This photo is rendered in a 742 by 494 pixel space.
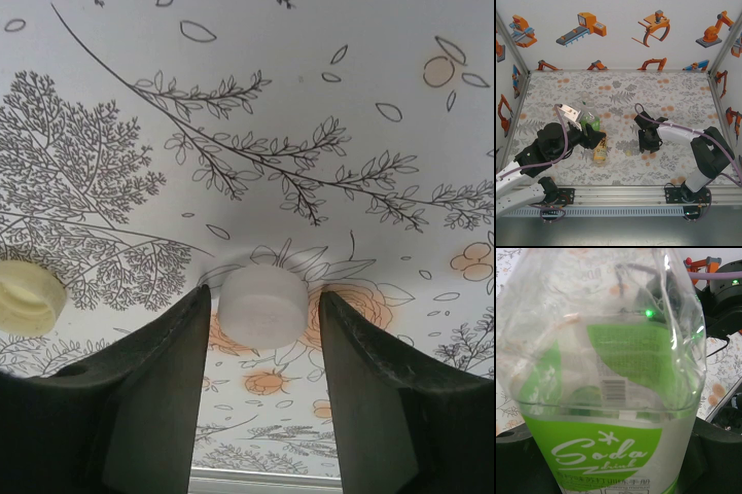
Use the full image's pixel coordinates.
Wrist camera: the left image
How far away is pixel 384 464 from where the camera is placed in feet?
0.23

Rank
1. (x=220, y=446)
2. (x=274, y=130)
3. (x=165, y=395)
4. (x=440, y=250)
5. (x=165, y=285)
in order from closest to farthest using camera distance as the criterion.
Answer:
1. (x=165, y=395)
2. (x=274, y=130)
3. (x=440, y=250)
4. (x=165, y=285)
5. (x=220, y=446)

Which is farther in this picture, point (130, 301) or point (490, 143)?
point (130, 301)

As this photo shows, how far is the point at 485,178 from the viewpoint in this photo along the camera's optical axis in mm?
112

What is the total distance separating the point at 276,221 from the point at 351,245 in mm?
26

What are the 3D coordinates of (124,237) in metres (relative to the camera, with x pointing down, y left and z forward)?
(-0.003, 0.041, 0.139)

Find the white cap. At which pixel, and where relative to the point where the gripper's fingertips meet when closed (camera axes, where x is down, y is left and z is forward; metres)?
(262, 309), offset (0.002, 0.001, -0.012)

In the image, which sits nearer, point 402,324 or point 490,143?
point 490,143

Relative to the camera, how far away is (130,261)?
146 millimetres

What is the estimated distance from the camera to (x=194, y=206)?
5.03 inches

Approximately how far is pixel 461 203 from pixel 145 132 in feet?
0.31

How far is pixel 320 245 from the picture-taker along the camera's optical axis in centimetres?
13.3

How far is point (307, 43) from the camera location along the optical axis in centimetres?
9.5

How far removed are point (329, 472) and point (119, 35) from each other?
25.5cm

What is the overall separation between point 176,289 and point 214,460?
0.488 ft

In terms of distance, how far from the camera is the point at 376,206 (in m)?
0.12

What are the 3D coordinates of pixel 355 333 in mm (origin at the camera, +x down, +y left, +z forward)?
(21, -27, 98)

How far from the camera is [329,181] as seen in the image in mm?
117
